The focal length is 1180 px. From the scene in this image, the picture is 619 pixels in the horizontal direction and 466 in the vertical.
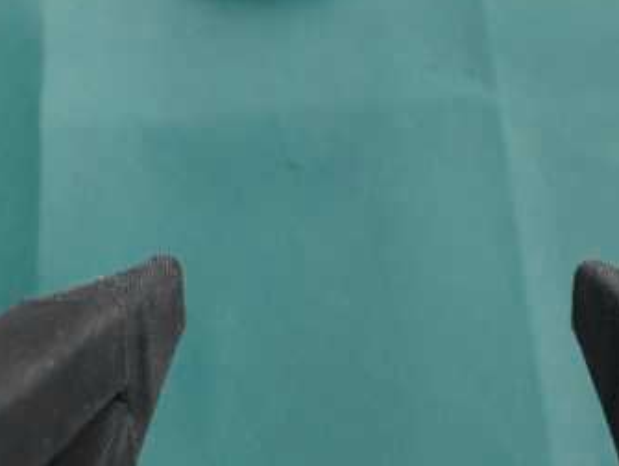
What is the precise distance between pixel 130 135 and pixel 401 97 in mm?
84

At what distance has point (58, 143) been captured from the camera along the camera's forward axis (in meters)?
0.357

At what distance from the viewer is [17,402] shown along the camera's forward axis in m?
0.115

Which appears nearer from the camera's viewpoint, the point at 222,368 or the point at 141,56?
the point at 222,368

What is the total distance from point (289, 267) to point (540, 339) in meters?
0.073

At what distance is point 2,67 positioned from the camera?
1.223 ft

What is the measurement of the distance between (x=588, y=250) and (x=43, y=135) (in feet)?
0.544

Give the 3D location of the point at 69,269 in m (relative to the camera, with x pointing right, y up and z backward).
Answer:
(-0.068, -0.010, -0.335)

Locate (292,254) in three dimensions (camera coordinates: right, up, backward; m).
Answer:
(-0.005, -0.006, -0.335)

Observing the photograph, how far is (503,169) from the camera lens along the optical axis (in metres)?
0.348

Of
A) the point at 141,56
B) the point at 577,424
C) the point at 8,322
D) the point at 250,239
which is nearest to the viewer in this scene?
the point at 8,322

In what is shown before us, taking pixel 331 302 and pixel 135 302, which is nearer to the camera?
pixel 135 302

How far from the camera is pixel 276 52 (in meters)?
0.373

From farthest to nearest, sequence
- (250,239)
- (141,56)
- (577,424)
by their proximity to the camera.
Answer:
(141,56) → (250,239) → (577,424)

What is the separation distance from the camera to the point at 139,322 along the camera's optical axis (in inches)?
5.86

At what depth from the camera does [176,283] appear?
0.546ft

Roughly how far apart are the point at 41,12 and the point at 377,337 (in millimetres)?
159

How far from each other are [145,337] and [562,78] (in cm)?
24.3

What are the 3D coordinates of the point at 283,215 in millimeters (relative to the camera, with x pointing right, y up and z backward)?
(-7, 5, -342)

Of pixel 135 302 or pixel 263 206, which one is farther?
pixel 263 206

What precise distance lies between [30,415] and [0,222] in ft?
0.769

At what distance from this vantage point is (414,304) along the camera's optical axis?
32.6 centimetres

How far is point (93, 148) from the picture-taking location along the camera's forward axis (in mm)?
356
